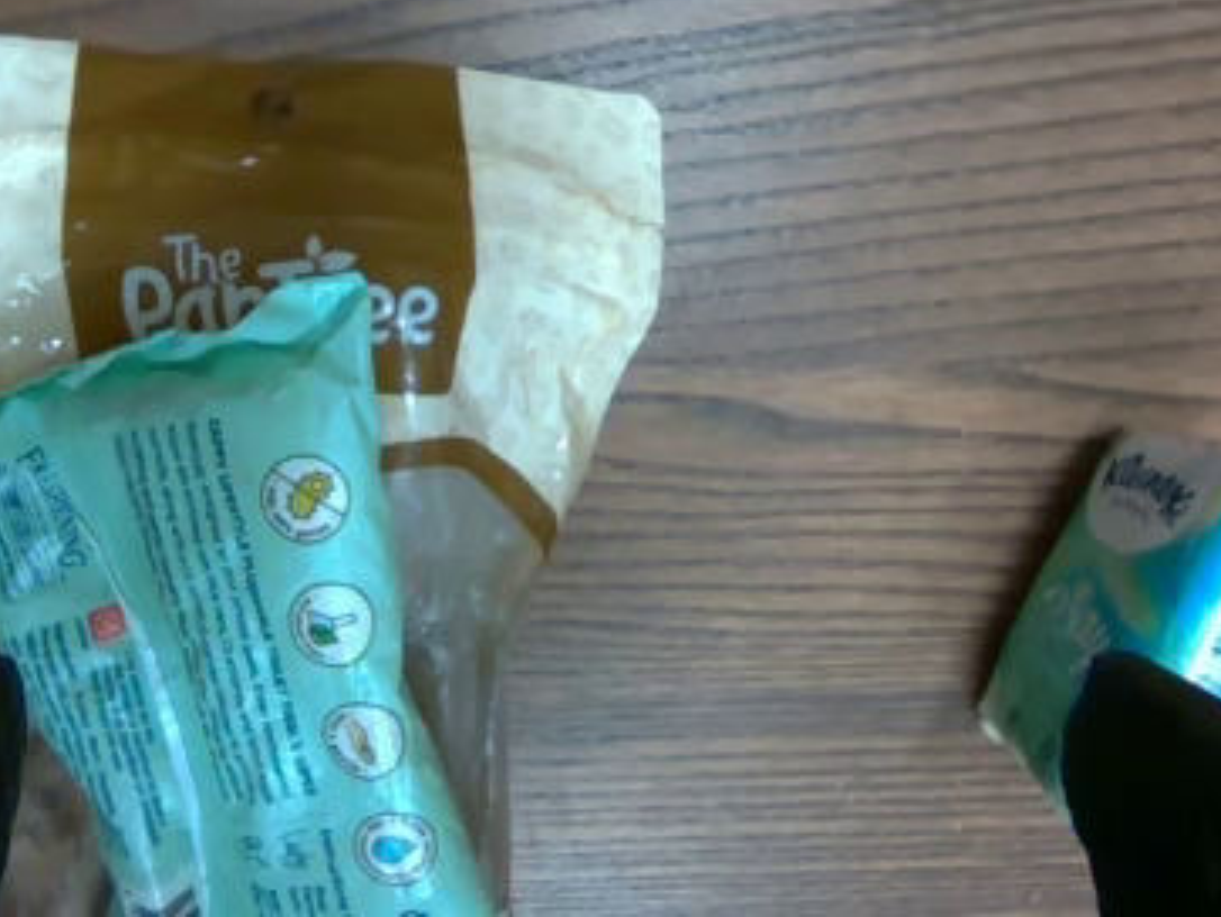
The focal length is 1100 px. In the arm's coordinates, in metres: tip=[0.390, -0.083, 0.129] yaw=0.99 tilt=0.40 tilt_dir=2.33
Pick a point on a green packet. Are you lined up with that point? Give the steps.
Green packet: pixel (160, 500)
Going straight down, the gripper lands at: (473, 461)
Gap right in the image ~ -0.048 m
Gap up in the image ~ 0.002 m
Image right, in the arm's axes = (cos(yaw), sin(yaw)) = (cos(0.99), sin(0.99)) = (0.549, 0.836)
Image up, in the arm's axes = (-sin(yaw), cos(yaw)) = (-0.836, 0.549)
Move = gap right * image right + gap up * image up = -0.048 * (0.549, 0.836) + 0.002 * (-0.836, 0.549) = (-0.028, -0.039) m
New position = tip + move = (0.390, -0.083) + (-0.028, -0.039) = (0.362, -0.122) m
Distance to move = sqrt((-0.028)**2 + (-0.039)**2) = 0.048 m
Lined up (within 0.02 m)? 0.048 >= 0.02, so no
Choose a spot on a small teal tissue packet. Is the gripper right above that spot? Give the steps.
Small teal tissue packet: pixel (1209, 574)
Going straight down, the gripper lands at: (473, 461)
Gap right in the image ~ 0.131 m
Gap up in the image ~ -0.018 m
Image right, in the arm's axes = (cos(yaw), sin(yaw)) = (cos(0.99), sin(0.99)) = (0.549, 0.836)
Image up, in the arm's axes = (-sin(yaw), cos(yaw)) = (-0.836, 0.549)
Move = gap right * image right + gap up * image up = 0.131 * (0.549, 0.836) + (-0.018) * (-0.836, 0.549) = (0.087, 0.100) m
New position = tip + move = (0.390, -0.083) + (0.087, 0.100) = (0.477, 0.017) m
Distance to move = sqrt(0.087**2 + 0.100**2) = 0.133 m
Lined up (within 0.02 m)? 0.133 >= 0.02, so no
